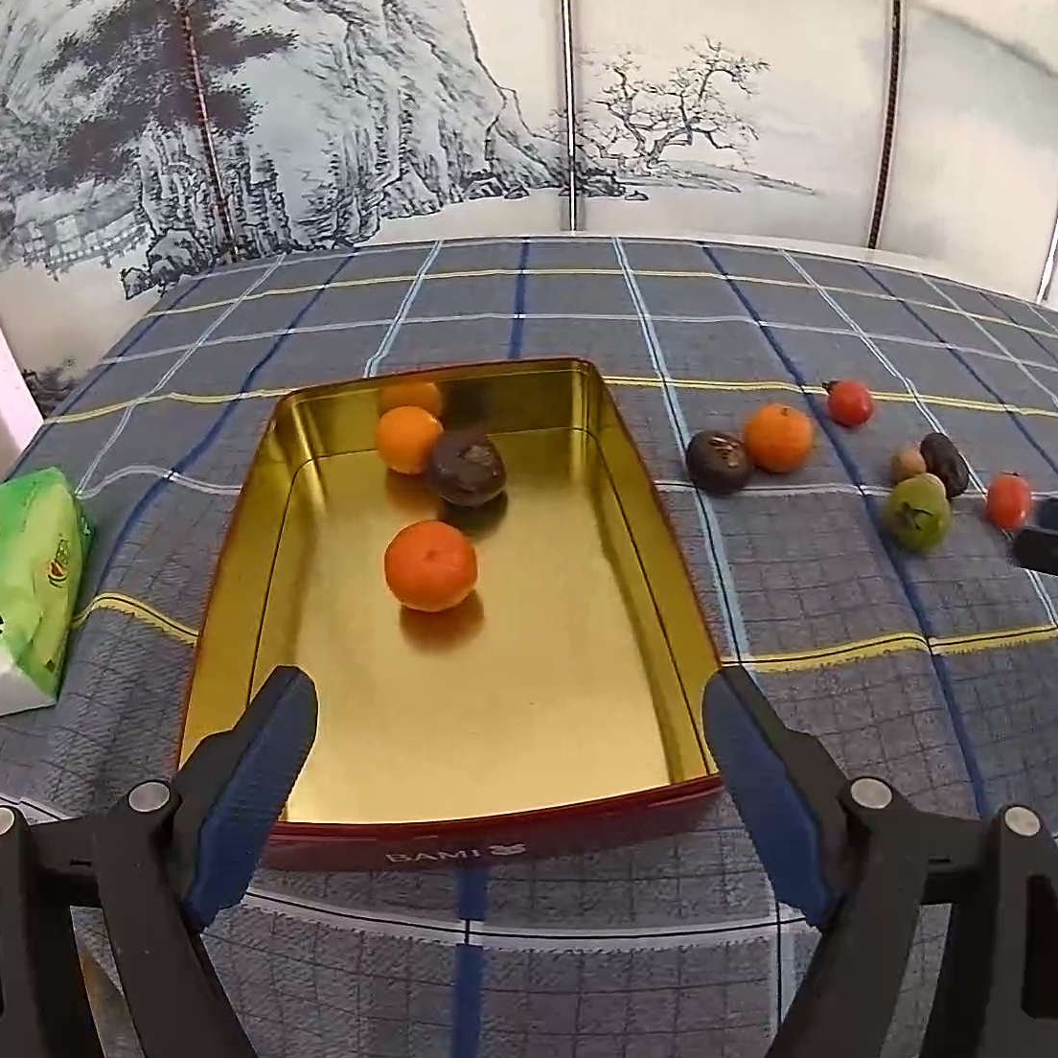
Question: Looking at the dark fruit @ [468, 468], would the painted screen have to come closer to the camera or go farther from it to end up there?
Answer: Closer

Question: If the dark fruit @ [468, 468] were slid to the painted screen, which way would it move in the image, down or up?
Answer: Up

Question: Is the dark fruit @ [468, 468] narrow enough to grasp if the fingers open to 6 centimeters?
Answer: Yes

